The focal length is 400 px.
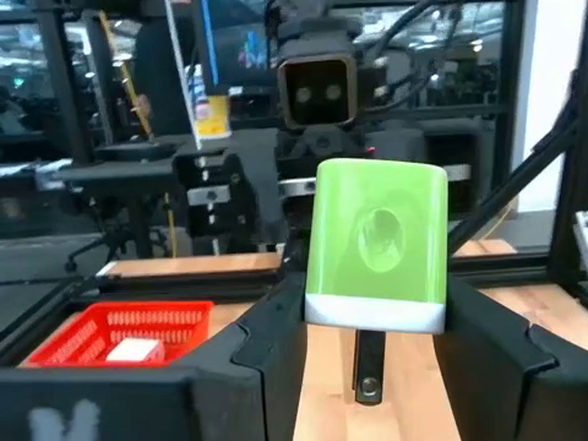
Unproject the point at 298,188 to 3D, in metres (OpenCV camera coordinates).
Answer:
(0.003, -0.019, 0.240)

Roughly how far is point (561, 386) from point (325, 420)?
0.358 m

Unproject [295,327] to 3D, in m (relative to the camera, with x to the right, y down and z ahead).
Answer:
(0.000, 0.020, 0.072)

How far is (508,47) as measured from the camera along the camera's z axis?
281.3 cm

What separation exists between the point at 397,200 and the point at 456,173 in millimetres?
164

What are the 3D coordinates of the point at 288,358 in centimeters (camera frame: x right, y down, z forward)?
(-0.1, 2.4, 6.8)

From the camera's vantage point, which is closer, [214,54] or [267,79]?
[214,54]

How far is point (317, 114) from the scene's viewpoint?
0.799 feet

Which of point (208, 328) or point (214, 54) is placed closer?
point (208, 328)

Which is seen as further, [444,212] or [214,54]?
[214,54]

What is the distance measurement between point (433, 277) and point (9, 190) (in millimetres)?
2172

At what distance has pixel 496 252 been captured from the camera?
2.098ft

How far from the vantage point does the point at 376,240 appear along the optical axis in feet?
0.281

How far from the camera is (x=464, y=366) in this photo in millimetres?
78

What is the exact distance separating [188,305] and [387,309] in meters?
0.438

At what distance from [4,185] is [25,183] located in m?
0.085

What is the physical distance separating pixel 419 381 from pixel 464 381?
36.2 centimetres

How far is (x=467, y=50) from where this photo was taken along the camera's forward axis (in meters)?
2.993

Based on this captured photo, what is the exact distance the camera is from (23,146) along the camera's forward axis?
2.974 meters

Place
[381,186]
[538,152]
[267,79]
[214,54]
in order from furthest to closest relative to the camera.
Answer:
[267,79]
[214,54]
[538,152]
[381,186]

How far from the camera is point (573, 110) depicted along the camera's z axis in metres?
0.476

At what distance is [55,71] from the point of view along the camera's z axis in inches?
35.85

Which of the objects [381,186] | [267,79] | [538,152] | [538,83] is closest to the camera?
[381,186]
